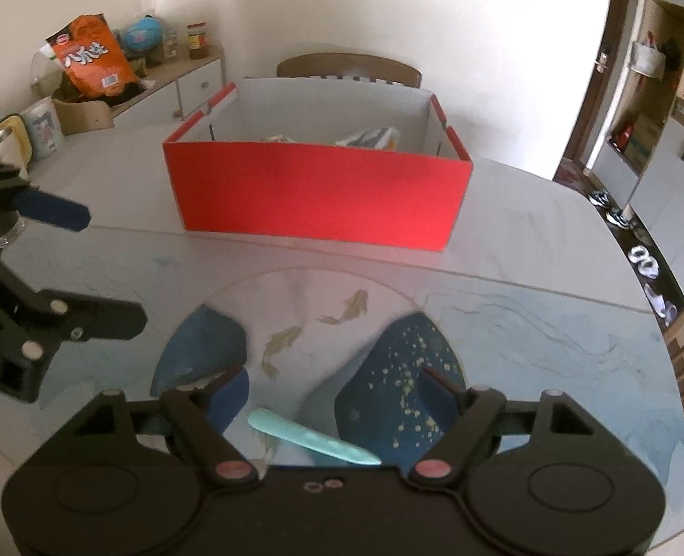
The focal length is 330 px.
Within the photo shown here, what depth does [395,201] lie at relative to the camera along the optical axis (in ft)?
0.983

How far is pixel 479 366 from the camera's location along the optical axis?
0.258 m

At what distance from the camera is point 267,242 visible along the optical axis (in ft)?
1.112

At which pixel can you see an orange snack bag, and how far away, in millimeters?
(92, 55), 462 millimeters

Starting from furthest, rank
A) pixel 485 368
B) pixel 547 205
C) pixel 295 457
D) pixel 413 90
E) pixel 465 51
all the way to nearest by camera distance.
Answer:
pixel 465 51 → pixel 547 205 → pixel 413 90 → pixel 485 368 → pixel 295 457

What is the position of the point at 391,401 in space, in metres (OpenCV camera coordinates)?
(0.037, 0.090, 0.235)

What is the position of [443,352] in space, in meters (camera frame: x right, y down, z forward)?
(0.084, 0.061, 0.266)

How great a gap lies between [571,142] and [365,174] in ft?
10.237

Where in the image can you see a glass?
(1,228)

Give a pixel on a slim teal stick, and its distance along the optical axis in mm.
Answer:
(311, 438), 203 mm

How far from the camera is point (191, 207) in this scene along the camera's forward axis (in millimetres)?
318

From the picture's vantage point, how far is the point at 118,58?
500 millimetres

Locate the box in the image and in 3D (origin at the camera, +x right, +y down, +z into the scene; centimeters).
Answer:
(320, 195), at (-1.9, -7.5, 30.1)

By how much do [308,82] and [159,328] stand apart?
1.174 ft

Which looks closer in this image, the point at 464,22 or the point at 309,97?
the point at 309,97

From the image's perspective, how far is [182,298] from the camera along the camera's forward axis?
0.282 metres

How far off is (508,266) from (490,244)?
0.035 metres

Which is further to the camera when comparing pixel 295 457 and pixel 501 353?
pixel 501 353

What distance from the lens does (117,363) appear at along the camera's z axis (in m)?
0.231

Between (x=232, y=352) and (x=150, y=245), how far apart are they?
17.1 cm

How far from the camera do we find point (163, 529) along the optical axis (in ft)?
0.115
